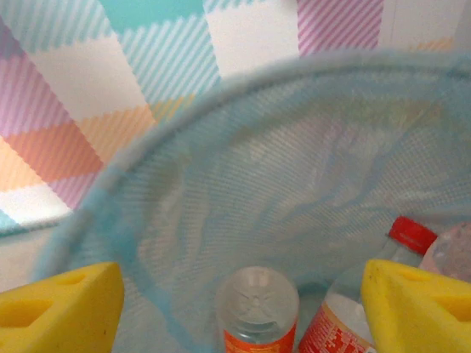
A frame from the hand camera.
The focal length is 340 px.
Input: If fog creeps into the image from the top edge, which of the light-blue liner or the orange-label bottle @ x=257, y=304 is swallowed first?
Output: the light-blue liner
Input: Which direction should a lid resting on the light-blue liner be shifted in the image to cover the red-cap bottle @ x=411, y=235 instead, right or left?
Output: right
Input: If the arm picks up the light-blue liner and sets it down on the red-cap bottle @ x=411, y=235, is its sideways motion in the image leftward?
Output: no
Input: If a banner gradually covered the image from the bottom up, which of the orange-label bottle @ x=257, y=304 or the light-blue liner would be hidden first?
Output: the orange-label bottle
